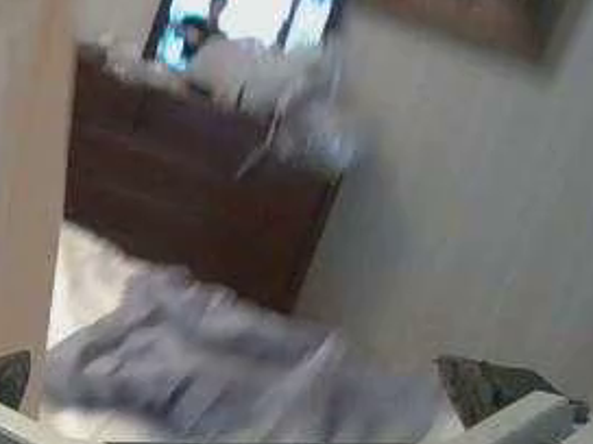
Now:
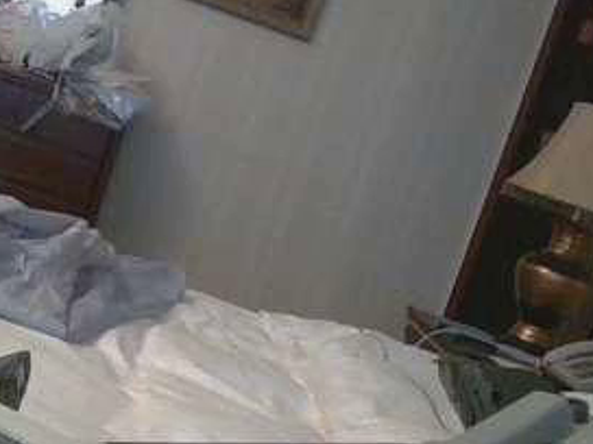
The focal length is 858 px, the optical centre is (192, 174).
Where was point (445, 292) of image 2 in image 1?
out of view
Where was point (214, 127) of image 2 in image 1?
[439, 167]
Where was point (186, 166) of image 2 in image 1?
[406, 209]
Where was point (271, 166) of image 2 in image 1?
[502, 212]
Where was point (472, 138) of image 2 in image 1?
out of view
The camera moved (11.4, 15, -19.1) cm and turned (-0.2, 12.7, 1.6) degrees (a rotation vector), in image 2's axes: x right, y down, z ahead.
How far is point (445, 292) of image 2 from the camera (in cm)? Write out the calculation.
Match in image 1: out of view, so can't triangulate
Depth by eye ≈ 380.5 cm
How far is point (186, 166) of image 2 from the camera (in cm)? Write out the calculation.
Match in image 1: (406, 209)
Lens distortion: small
With the camera's turn undone = (406, 209) rotated by (0.2, -12.7, -1.6) degrees = (212, 202)
Shift in y = 202 - 166 = 36 px
Pixels from centre = 202 - 174 = 28 px
Depth = (focal length * move down - pixels from centre * move ahead) / shift = (858 * 15 - 28 * (-19.1)) / 36 = (12870 - (-534.8)) / 36 = 13404.8 / 36 = 372.4 cm
